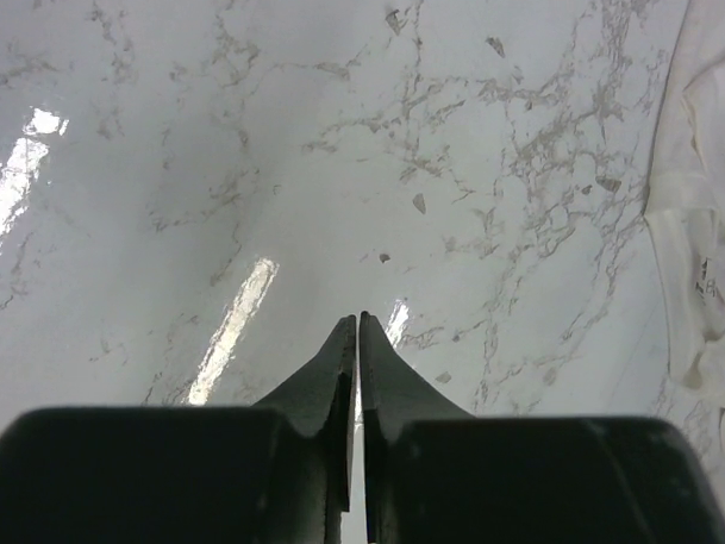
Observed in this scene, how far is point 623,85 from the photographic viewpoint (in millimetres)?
290

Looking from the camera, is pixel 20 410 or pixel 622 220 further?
pixel 622 220

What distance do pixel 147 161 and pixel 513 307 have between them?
0.710 ft

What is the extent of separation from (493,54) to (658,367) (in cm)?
29.5

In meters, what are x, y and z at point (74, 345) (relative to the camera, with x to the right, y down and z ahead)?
(-0.112, 0.029, 0.180)

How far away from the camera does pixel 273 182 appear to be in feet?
0.66

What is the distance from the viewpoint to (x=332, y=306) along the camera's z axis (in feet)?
0.75

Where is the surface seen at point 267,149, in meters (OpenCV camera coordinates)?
(-0.041, -0.052, 0.198)

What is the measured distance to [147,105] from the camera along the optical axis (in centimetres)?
17.4

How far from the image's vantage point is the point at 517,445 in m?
0.03

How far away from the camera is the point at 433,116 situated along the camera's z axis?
23.2 cm

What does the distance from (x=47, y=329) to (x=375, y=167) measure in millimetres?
152

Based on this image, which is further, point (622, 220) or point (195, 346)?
point (622, 220)

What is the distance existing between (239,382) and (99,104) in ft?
0.42

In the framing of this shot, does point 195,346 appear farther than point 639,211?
No

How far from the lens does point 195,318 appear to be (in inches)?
7.85

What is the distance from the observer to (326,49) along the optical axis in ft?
0.66

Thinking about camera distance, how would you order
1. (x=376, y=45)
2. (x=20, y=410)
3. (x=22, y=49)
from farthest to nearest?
(x=376, y=45)
(x=20, y=410)
(x=22, y=49)

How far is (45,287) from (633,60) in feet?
1.12

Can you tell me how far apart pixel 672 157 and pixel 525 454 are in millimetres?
375

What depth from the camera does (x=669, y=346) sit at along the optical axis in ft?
1.25

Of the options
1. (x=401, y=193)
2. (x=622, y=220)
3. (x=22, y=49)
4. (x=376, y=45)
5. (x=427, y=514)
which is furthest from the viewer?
(x=622, y=220)

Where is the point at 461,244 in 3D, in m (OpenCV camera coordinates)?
(0.054, -0.015, 0.258)
